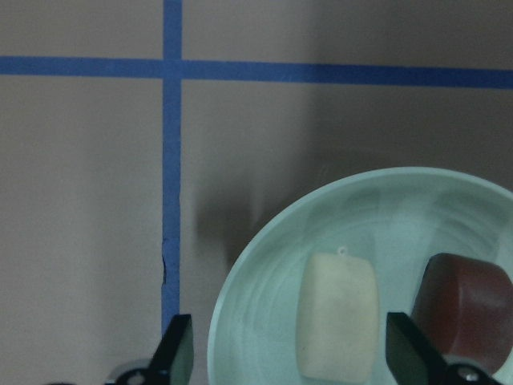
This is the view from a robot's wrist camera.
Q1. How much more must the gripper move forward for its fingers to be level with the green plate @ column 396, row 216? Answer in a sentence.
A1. Along where the gripper points, the separation between its tips and the green plate @ column 396, row 216 is 4.3 centimetres.

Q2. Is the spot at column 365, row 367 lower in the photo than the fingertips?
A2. Yes.

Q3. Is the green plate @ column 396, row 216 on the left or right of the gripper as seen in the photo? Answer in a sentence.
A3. The green plate @ column 396, row 216 is positioned to the gripper's right.

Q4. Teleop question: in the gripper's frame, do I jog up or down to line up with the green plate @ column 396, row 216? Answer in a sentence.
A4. In the gripper frame, pointing straight at the green plate @ column 396, row 216 requires the gripper to move up.

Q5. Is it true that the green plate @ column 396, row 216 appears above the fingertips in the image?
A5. Yes.

